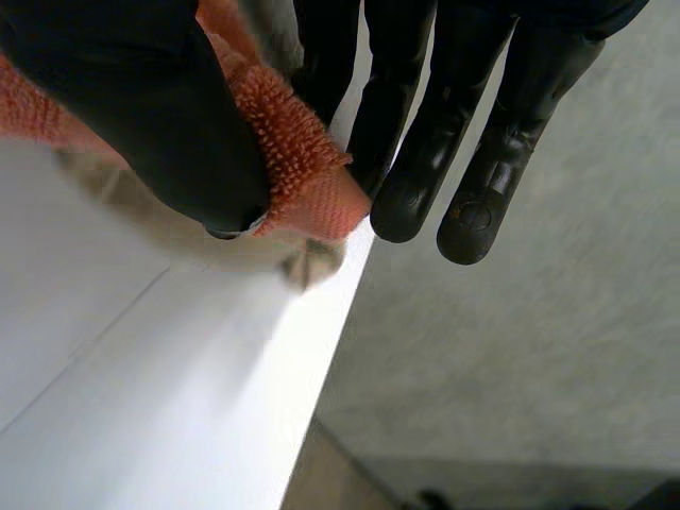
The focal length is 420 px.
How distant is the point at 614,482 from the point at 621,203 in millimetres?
784

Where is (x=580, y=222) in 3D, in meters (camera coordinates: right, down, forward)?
(0.404, -0.048, 0.687)

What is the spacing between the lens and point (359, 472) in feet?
4.34

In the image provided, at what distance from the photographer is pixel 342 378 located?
107.8cm

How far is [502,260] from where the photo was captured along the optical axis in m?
0.77

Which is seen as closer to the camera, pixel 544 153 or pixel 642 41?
pixel 642 41

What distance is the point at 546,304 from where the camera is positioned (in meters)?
0.79

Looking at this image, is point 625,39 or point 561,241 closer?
point 625,39

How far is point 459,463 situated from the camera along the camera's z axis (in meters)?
1.15

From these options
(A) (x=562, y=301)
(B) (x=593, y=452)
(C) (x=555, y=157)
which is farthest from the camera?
(B) (x=593, y=452)

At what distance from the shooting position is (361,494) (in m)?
1.31

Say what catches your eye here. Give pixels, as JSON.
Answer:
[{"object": "orange towel", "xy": [309, 181]}]

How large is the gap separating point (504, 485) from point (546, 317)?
628 millimetres

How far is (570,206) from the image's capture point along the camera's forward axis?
2.223 ft

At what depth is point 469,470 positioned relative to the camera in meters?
1.15

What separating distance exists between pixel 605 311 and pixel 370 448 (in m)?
0.77

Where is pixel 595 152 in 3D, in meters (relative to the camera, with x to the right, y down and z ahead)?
(0.389, -0.149, 0.623)

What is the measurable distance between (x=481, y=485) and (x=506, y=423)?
304 mm
